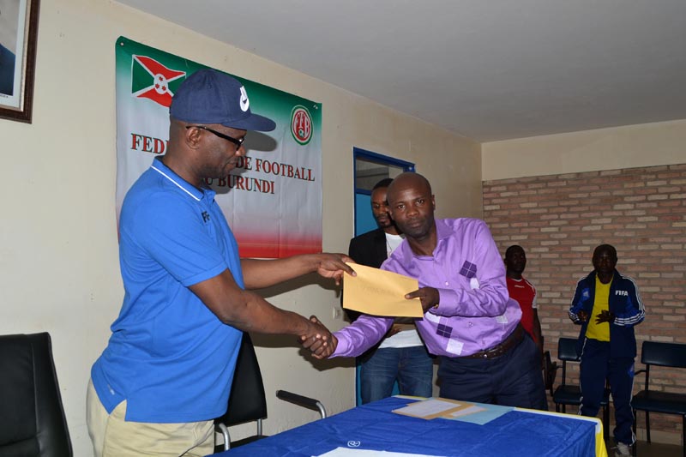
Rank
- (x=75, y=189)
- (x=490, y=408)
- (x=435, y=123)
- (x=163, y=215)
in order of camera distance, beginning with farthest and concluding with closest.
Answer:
(x=435, y=123) > (x=75, y=189) > (x=490, y=408) > (x=163, y=215)

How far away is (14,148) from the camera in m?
2.88

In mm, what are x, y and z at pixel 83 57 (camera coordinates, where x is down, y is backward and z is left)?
(-977, -3217, 1478)

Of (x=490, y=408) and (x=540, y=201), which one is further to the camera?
(x=540, y=201)

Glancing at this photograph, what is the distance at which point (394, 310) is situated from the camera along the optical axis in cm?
235

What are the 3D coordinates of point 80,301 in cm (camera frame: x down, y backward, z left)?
(41, -316, 147)

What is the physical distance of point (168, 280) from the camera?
1.84 meters

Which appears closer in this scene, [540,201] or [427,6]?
[427,6]

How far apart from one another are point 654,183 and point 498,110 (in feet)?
7.76

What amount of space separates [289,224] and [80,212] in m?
1.77

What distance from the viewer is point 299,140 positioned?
4762 mm

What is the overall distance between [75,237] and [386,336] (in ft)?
6.92

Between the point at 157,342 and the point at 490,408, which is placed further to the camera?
the point at 490,408

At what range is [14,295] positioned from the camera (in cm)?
284

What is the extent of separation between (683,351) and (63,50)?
6205 mm

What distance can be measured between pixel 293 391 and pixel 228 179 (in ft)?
5.96

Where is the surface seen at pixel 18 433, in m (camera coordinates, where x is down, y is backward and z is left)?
(0.90, -2.47, 1.42)

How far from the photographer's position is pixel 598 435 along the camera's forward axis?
7.06ft

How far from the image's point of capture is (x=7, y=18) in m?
2.82

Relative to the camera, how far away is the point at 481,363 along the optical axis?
2656mm

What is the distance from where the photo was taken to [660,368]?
6773 mm

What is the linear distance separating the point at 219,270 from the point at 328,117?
11.7 feet

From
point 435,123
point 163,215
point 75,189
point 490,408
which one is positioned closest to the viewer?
point 163,215
